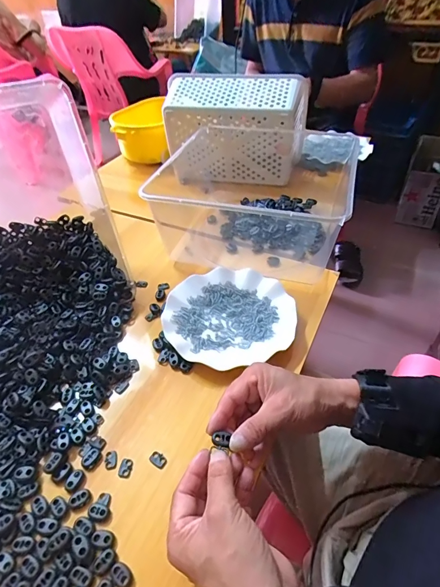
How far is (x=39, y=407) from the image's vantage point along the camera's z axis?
42.0cm

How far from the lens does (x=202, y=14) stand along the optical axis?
6.952 feet

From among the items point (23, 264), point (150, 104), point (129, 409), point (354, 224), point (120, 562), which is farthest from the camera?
point (354, 224)

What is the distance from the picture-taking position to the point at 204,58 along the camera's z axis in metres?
1.56

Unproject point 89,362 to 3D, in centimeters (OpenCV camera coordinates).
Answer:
(-17.1, 9.0, 46.6)

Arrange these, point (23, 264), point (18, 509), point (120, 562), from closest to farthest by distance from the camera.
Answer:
point (120, 562), point (18, 509), point (23, 264)

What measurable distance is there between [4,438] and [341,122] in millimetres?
1378

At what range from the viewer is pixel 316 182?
0.86 m

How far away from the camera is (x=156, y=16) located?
5.689 ft

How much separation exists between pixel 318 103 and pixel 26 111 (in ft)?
3.40

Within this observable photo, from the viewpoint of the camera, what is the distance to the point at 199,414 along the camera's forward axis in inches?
16.27

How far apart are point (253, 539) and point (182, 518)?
0.07 m

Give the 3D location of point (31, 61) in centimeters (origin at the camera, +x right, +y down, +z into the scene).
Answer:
(-108.9, -133.7, 205.8)

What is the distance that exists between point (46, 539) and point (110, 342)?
0.746ft

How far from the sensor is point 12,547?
12.95 inches

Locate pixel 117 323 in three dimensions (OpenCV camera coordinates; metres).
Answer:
(-0.147, 0.042, 0.509)

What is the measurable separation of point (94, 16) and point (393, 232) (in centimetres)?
168.8

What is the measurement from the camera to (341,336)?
1.14 m

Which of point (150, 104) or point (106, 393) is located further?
point (150, 104)

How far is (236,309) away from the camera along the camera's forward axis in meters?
0.53

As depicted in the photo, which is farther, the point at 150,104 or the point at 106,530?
the point at 150,104

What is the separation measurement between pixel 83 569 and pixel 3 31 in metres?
2.54

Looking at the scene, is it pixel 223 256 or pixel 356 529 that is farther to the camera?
pixel 223 256
